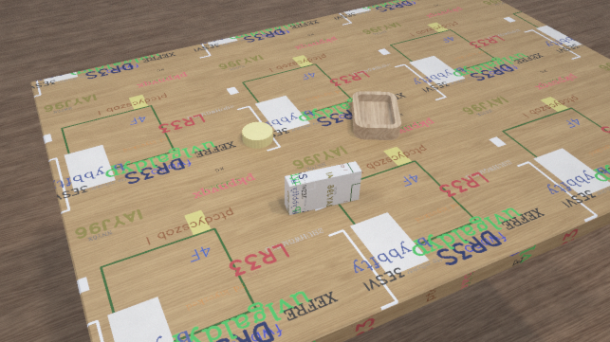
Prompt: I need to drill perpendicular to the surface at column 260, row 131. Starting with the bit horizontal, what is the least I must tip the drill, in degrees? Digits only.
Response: 90

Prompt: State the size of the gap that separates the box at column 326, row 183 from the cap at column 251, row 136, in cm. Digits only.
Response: 11.8

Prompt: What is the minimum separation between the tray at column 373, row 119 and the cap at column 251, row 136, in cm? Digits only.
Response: 11.7

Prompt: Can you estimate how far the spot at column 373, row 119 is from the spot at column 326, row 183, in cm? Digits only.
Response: 19.4

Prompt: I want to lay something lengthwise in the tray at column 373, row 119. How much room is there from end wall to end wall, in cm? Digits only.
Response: 7.7

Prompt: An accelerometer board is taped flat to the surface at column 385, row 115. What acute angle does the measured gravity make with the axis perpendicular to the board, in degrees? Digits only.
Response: 1

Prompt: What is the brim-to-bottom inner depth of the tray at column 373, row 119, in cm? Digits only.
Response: 1.3

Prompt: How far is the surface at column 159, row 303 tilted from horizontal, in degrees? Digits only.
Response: 0

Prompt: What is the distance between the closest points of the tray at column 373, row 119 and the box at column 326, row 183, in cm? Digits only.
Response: 10.8

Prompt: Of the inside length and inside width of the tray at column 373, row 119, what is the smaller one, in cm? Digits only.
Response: 4.9

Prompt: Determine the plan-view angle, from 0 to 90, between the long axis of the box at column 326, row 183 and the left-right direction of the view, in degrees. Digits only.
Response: 19

